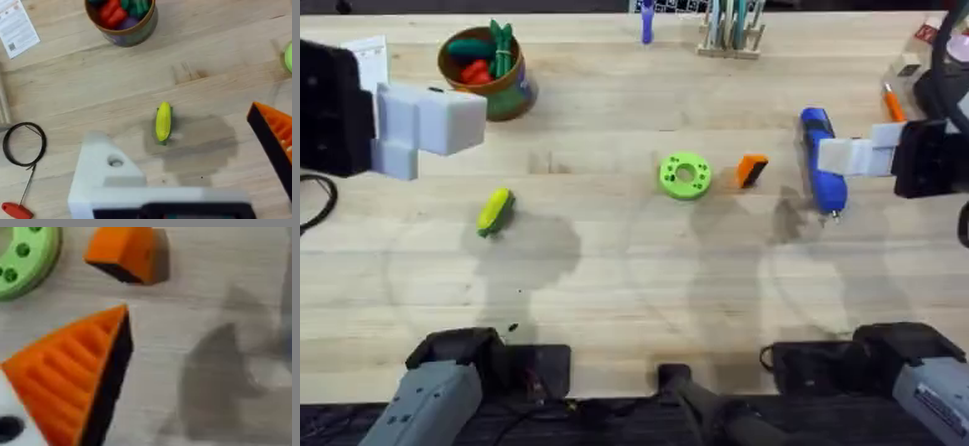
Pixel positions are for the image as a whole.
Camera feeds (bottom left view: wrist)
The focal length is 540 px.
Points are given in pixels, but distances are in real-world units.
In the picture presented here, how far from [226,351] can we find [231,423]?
0.162 feet

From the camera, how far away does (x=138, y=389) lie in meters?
0.387

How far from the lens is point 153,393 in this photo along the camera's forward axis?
0.385m

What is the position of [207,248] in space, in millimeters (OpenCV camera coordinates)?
(44, -63, 382)

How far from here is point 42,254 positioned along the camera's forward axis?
0.384m

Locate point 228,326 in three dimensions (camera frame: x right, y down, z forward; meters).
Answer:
(0.058, -0.007, 0.377)

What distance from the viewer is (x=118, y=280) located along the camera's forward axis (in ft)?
1.291

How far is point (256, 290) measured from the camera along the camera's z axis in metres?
0.374

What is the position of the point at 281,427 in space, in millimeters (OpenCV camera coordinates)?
(93, 63, 366)

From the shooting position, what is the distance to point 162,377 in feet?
1.261

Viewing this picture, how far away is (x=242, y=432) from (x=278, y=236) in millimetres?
140

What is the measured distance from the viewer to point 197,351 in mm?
380

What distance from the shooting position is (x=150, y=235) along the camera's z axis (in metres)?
0.366

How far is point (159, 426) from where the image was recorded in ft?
1.258
